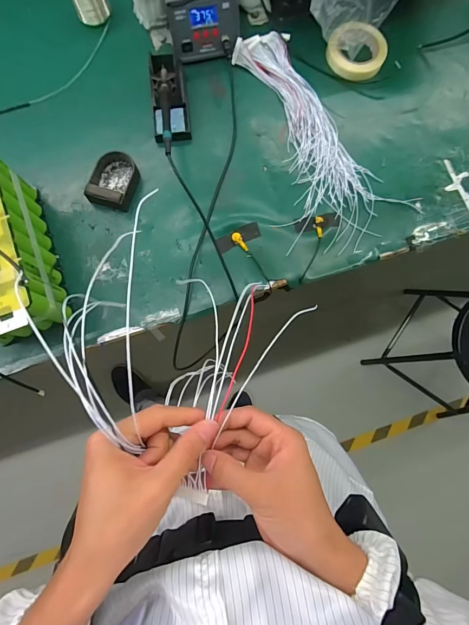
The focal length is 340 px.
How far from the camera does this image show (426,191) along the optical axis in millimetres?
642

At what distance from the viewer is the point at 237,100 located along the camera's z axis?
669mm

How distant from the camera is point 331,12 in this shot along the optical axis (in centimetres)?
63.4

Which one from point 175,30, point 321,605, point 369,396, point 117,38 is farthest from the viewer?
point 369,396

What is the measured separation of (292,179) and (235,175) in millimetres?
108

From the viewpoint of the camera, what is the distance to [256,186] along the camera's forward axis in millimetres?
640

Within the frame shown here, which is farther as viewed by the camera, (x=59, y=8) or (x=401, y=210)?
(x=59, y=8)

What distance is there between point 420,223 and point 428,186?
0.076 m

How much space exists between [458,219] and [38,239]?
2.503ft

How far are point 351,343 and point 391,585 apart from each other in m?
1.149

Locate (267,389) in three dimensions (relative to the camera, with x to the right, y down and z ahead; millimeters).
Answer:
(134, 315, 1385)

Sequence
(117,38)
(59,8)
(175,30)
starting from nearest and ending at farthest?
(175,30) → (117,38) → (59,8)

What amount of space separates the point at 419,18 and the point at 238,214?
60.8cm

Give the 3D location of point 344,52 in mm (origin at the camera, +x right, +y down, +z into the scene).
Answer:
(220, -518, 677)

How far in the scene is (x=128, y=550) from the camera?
8.72 inches

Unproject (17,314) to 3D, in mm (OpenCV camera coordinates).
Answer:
(-298, 3, 466)

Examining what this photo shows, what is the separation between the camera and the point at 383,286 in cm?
129.0

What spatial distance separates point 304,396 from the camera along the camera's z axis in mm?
1379

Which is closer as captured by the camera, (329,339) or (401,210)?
(401,210)

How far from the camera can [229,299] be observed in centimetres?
61.2

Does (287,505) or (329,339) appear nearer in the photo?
(287,505)

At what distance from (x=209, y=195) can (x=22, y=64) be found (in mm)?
646

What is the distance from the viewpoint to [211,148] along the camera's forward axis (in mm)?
668
